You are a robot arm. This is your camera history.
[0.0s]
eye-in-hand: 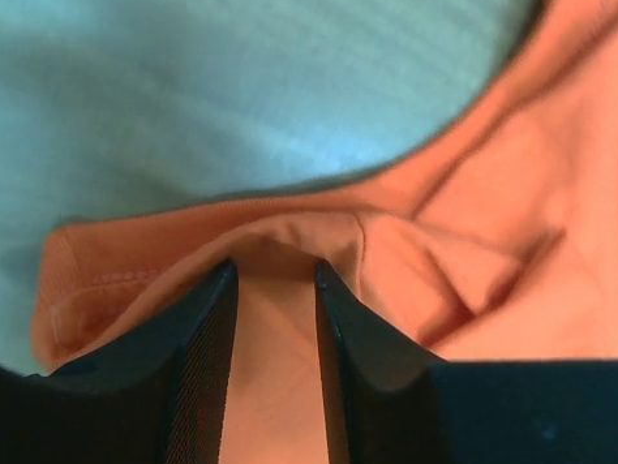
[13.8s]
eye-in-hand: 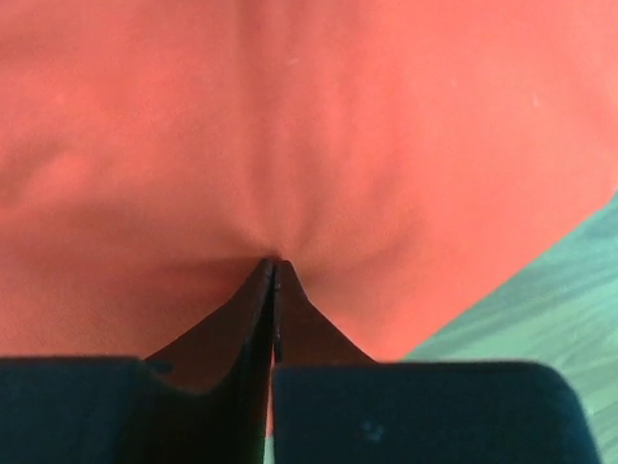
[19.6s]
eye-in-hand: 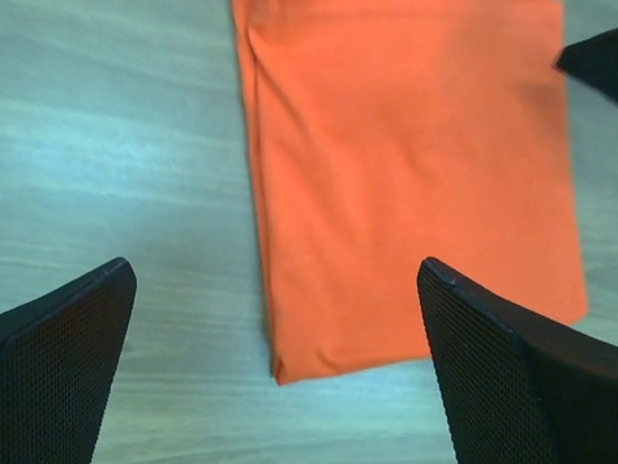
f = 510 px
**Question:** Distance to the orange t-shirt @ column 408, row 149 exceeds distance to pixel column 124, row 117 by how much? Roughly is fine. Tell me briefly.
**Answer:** I'd say 44 mm.

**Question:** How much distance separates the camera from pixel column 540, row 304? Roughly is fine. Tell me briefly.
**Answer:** It's about 347 mm away.

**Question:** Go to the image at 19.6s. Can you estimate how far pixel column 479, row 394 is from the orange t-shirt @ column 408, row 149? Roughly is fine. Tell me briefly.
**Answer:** ~227 mm

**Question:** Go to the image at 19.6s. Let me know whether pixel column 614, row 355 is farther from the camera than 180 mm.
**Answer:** No

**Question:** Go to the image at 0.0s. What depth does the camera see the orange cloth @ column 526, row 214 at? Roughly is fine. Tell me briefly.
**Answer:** 184 mm or so.

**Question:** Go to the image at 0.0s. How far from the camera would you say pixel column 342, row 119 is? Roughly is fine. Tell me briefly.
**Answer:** The depth is 155 mm.

